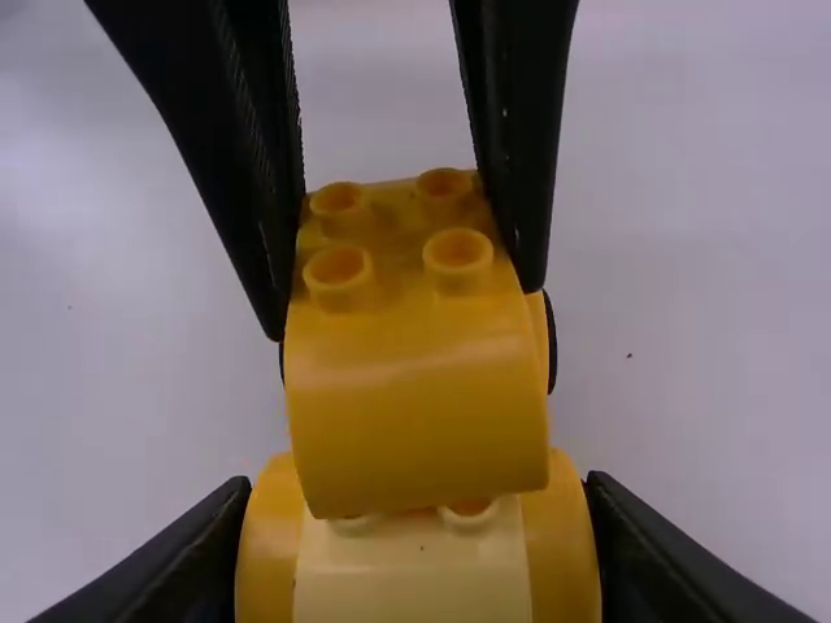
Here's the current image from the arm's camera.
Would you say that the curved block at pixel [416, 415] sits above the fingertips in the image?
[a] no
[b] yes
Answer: [b]
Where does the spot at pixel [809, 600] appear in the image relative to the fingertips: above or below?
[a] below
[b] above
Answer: [a]
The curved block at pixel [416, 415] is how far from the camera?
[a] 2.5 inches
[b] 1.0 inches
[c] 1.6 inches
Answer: [a]
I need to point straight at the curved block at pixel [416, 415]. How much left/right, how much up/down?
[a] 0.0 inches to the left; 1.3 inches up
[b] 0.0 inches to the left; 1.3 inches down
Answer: [a]
